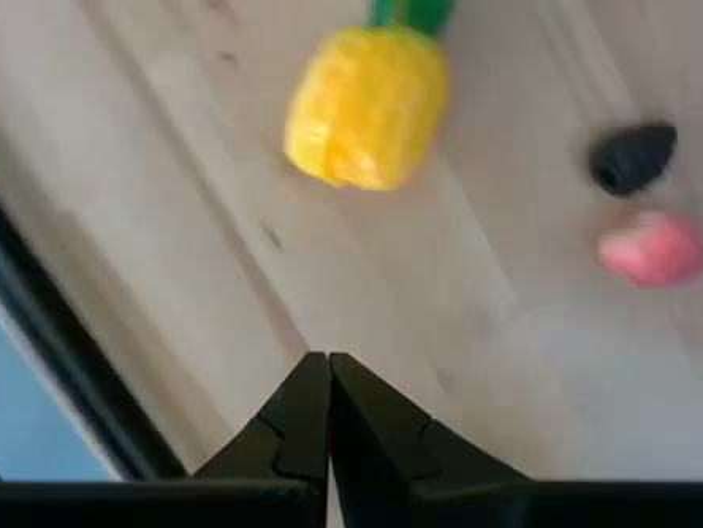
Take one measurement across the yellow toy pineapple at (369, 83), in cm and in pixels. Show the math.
Actual size ≈ 4.4 cm
Edge pixels: (312, 63), (442, 110)
Apparent size = √((442 - 312)² + (110 - 63)²) = 138 px
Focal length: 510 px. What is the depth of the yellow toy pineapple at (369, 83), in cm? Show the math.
Distance from the camera = focal length × actual size / apparent size = 510 × 4.4 / 138 = 16.3 cm
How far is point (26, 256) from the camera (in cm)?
24.7
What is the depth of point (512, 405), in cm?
22.5
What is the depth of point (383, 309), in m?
0.223
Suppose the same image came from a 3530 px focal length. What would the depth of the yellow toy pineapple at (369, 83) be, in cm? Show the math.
Distance from the camera = focal length × actual size / apparent size = 3530 × 4.4 / 138 = 112.6 cm
